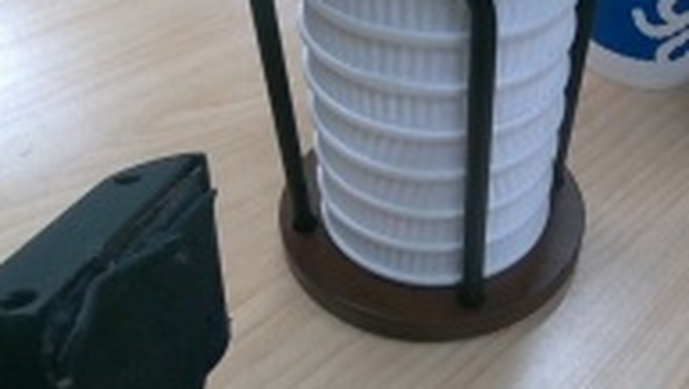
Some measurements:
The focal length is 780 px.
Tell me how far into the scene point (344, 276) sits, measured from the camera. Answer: 25.3 cm.
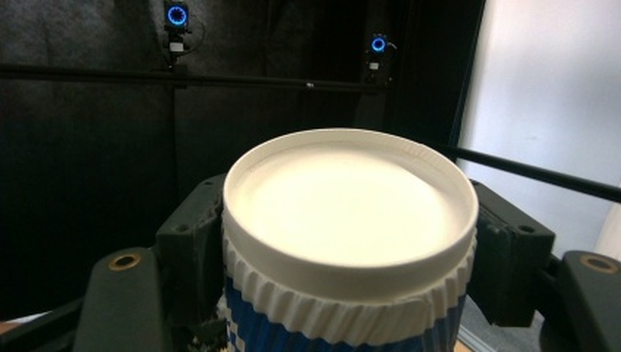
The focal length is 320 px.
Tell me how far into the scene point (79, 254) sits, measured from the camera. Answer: 114.0 cm.
